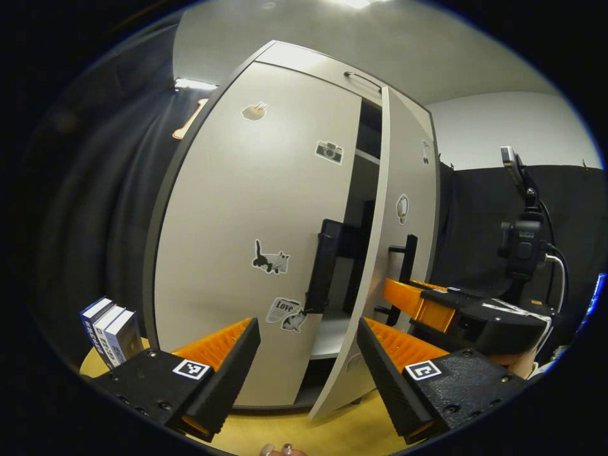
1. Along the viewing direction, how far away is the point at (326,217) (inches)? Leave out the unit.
11.7
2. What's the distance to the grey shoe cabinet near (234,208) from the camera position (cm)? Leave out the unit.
24.8
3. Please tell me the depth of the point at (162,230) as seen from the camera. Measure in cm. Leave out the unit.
20.8
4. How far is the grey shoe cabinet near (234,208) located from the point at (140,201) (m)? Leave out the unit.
0.332
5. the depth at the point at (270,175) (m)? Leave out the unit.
0.268
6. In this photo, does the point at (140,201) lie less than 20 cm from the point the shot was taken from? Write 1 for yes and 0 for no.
0
